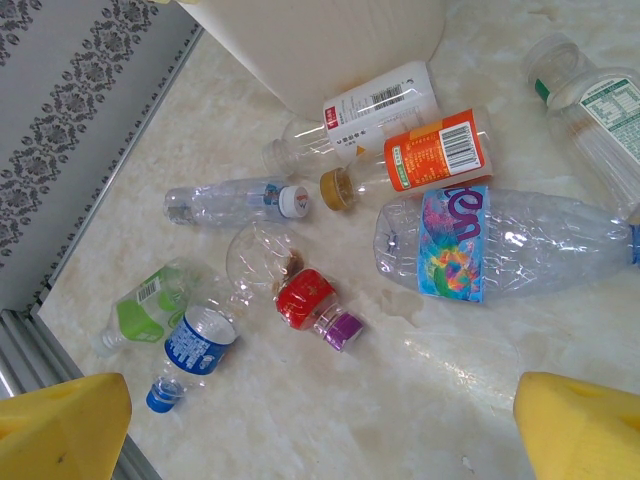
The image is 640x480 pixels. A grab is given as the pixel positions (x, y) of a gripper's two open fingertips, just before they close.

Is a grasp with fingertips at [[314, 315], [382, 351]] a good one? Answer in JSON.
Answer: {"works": false, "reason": "finger_hits_object"}

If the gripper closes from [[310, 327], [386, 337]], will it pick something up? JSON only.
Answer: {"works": false, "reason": "finger_hits_object"}

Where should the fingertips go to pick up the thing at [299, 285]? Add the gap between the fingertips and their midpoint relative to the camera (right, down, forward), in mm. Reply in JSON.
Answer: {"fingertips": [[289, 337], [343, 278]], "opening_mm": 75, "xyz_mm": [-4, 58, 362]}

